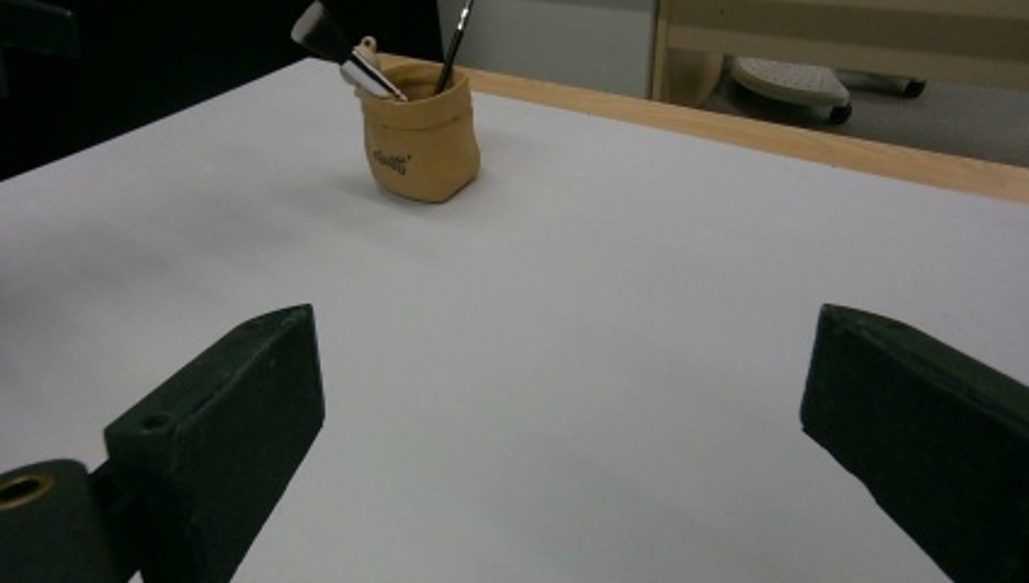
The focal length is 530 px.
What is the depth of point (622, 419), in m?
0.237
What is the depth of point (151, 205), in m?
0.418
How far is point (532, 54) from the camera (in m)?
1.581
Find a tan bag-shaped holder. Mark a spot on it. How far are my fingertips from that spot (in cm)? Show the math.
Where the fingertips would meet: at (555, 321), depth ≈ 11.2 cm
Tan bag-shaped holder: at (418, 132), depth ≈ 34.9 cm
Forward = object depth - fingertip depth = 34.9 - 11.2 = 23.7 cm
Right of the fingertips ≈ -7.2 cm
Down from the fingertips ≈ -11.1 cm
Straight-line distance = √(forward² + right² + down²) = √(23.7² + (-7.2)² + (-11.1)²) = 27.1 cm
